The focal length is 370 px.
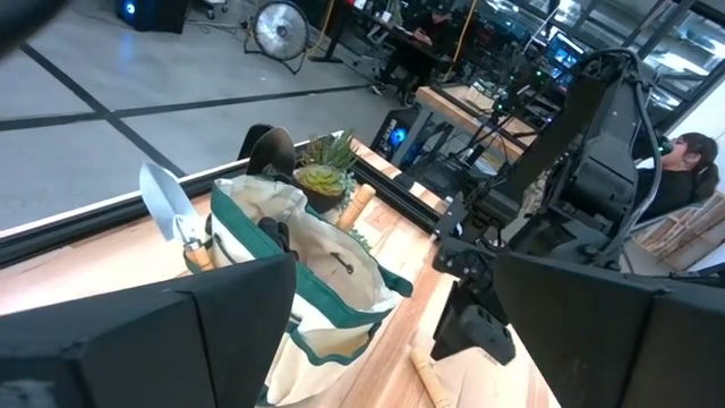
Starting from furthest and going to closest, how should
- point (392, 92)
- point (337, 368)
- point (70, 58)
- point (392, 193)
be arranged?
1. point (392, 92)
2. point (70, 58)
3. point (392, 193)
4. point (337, 368)

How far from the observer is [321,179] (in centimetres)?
58.8

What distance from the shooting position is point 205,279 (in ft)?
0.234

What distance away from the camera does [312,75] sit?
3826 mm

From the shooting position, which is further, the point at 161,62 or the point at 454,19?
the point at 454,19

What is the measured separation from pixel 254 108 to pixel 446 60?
6.396 ft

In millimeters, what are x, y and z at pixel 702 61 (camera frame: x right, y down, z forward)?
(3129, -1352, 3368)

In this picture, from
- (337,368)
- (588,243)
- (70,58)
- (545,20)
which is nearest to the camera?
(337,368)

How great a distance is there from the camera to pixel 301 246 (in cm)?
39.7

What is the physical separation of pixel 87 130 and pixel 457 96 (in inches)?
74.80

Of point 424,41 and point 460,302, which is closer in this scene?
point 460,302

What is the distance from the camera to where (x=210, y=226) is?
35.3 cm

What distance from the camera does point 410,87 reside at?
3848mm

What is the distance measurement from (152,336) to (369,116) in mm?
3720

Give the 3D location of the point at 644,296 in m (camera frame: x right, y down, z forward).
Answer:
(0.049, 0.015, 0.063)

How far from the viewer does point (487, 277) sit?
0.380 meters

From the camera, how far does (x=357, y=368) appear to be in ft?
1.409

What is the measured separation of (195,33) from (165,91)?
131.4cm

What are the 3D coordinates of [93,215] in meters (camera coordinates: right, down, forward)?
(-0.302, 0.009, 0.405)

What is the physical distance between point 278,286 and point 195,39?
3.757 metres

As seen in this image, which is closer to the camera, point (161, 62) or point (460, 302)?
point (460, 302)

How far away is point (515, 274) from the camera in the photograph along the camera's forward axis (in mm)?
99

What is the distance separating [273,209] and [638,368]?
36.5 centimetres
